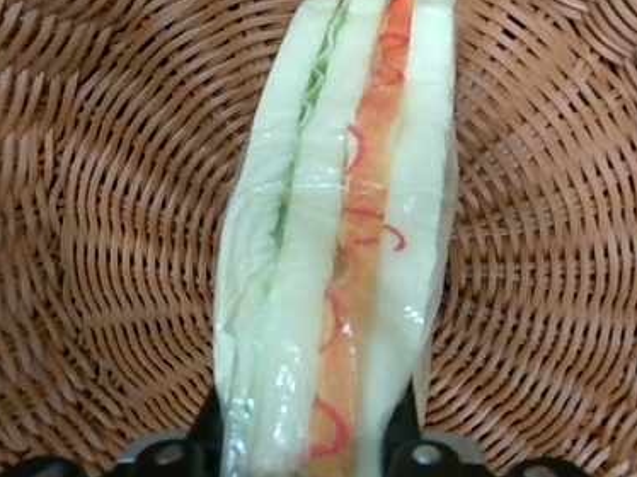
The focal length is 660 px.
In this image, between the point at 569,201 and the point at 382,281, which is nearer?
the point at 382,281

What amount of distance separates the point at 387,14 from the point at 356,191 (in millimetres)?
57

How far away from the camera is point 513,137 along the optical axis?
8.43 inches

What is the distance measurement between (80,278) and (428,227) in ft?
0.507

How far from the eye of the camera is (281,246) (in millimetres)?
153

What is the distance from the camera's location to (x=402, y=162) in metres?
0.158

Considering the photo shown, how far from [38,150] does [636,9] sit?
0.668 ft

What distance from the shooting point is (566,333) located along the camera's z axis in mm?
228

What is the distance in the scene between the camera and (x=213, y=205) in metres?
0.242

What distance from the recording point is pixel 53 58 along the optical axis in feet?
0.731

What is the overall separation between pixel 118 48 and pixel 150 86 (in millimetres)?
17

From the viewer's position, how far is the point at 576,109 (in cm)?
20.8

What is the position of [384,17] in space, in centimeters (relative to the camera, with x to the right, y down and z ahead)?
(1.8, -6.2, 18.0)

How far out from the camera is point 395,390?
14.0 cm

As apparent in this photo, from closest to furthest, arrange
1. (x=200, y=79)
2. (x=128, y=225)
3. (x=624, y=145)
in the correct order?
1. (x=624, y=145)
2. (x=200, y=79)
3. (x=128, y=225)

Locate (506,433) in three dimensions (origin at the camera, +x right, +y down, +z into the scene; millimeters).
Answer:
(70, 72, 246)

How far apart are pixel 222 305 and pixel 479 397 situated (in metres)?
0.130

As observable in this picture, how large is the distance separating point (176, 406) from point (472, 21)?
0.180 metres

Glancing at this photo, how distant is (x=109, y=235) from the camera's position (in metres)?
0.251

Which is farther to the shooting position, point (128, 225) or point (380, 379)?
point (128, 225)

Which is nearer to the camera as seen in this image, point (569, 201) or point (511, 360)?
point (569, 201)

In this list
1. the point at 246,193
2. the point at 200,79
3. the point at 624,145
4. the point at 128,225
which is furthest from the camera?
the point at 128,225

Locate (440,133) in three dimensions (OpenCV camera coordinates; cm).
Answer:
(3.0, -2.6, 16.1)
